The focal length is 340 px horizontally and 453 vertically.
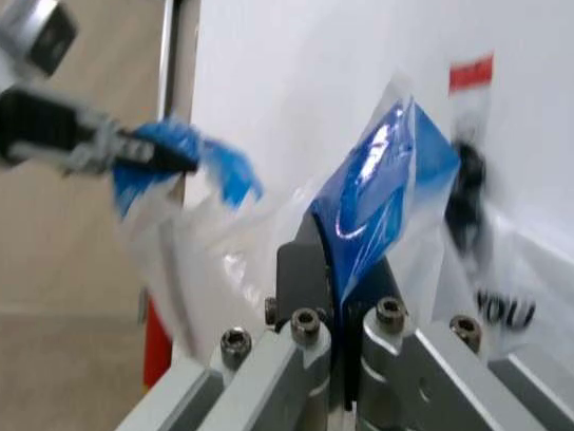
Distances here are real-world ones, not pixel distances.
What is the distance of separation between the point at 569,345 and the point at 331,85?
421 millimetres

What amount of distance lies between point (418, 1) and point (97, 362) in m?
1.497

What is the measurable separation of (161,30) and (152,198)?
1.922 metres

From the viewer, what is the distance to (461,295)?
1.267 ft

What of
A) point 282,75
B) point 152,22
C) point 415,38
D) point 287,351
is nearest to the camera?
point 287,351

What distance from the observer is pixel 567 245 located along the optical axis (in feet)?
1.088

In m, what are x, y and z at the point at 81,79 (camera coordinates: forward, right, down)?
(1.761, -1.059, -0.525)

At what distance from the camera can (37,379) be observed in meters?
1.199

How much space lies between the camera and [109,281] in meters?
1.925

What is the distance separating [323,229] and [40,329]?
6.379 ft

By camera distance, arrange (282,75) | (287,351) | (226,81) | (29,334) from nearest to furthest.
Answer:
(287,351)
(282,75)
(226,81)
(29,334)

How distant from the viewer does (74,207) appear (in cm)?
180.1

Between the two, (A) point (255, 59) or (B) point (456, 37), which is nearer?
(B) point (456, 37)

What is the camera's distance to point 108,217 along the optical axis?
1.896 meters

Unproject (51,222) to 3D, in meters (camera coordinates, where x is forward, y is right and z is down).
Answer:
(1.759, -1.226, 0.027)

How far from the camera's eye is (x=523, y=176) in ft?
1.202

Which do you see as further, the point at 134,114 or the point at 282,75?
the point at 134,114

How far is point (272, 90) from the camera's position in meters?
0.715

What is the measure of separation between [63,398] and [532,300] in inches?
51.90

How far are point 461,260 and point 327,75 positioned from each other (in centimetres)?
33.0

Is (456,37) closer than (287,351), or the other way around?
(287,351)

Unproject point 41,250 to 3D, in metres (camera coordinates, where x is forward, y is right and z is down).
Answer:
(1.754, -1.275, 0.138)

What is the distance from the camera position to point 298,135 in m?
0.645
